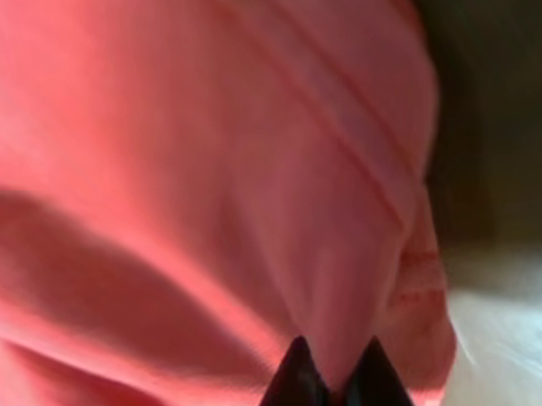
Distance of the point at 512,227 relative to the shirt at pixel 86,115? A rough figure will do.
89 millimetres

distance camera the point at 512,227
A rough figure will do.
About 96 millimetres from the camera.

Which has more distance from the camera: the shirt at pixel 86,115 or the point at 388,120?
The shirt at pixel 86,115 is further away.

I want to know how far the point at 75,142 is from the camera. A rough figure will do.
About 134 millimetres from the camera.

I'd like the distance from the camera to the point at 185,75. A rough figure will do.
I'd say 112 millimetres.

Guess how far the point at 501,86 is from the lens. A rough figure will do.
88 millimetres.

